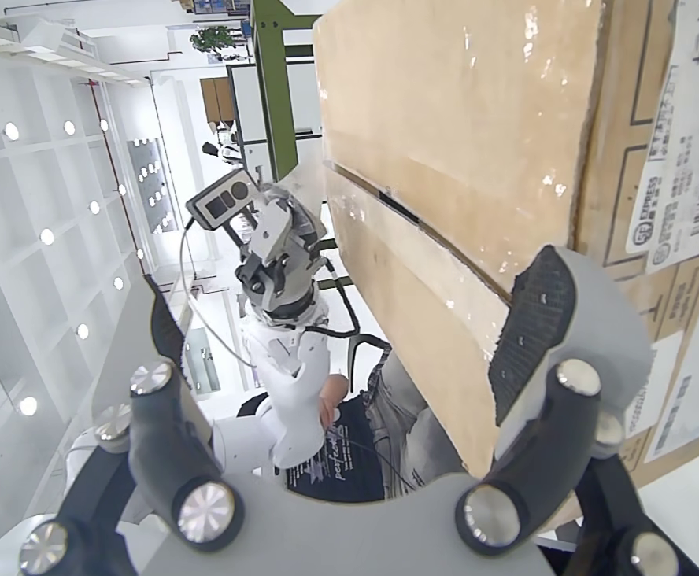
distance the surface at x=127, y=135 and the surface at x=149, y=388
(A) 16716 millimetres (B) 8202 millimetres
(B) 8202 millimetres
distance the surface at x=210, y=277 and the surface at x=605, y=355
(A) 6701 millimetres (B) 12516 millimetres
(A) 6701 millimetres
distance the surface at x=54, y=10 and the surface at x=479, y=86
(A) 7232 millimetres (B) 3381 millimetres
(A) 7232 millimetres
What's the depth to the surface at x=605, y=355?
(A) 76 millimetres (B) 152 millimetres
(A) 76 millimetres
